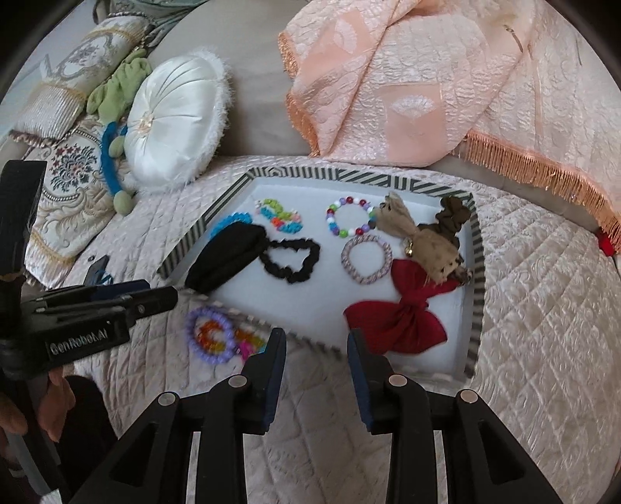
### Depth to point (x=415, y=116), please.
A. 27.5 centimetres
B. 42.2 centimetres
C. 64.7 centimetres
A

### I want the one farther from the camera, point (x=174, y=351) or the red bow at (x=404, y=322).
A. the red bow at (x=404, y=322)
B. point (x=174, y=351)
B

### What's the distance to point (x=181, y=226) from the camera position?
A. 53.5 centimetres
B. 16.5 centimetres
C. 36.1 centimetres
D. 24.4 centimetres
C

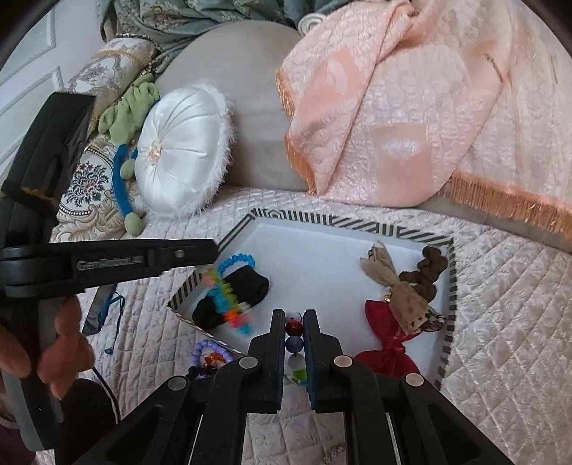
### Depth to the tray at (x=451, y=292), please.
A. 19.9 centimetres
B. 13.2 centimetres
A

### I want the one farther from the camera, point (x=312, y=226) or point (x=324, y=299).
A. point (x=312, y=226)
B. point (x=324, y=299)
A

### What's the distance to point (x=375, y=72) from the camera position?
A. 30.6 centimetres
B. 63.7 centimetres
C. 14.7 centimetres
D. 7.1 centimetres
A

